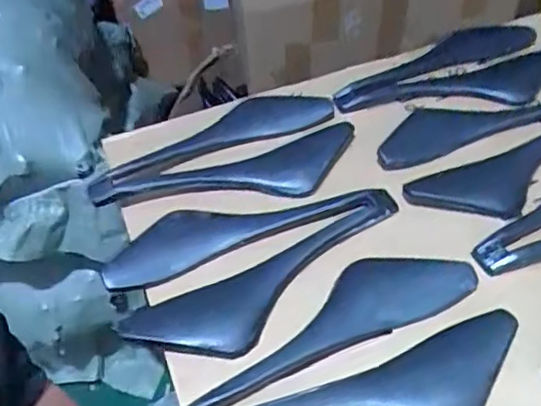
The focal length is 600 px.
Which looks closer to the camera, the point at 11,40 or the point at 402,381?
the point at 402,381

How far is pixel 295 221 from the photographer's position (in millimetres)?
468

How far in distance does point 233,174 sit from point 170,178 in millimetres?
52

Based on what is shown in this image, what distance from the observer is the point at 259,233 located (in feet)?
1.52

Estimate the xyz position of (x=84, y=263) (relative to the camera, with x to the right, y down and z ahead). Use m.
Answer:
(-0.311, 0.100, 1.013)

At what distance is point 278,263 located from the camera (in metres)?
0.44

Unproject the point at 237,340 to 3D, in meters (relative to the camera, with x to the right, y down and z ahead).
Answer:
(-0.022, 0.095, 0.417)

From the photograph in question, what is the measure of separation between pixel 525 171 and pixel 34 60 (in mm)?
806

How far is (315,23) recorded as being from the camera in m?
0.99

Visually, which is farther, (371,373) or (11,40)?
(11,40)

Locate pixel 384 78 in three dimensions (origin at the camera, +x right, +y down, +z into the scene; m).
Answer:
(0.102, -0.112, 0.532)

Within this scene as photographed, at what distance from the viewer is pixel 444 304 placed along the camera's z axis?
0.42 metres

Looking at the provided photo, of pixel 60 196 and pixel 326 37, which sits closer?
pixel 60 196

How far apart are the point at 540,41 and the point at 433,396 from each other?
360 mm

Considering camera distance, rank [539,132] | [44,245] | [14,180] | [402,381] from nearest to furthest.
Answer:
[402,381]
[539,132]
[14,180]
[44,245]

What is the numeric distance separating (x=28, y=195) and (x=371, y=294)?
634 mm

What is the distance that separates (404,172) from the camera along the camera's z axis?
0.49 metres

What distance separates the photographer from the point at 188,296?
44.1cm

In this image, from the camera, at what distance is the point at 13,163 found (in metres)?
0.86

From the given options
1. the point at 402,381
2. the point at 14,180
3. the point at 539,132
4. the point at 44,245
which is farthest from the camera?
the point at 44,245

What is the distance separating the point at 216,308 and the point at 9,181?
22.01 inches

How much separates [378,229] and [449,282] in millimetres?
68

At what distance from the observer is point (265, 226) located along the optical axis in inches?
18.36
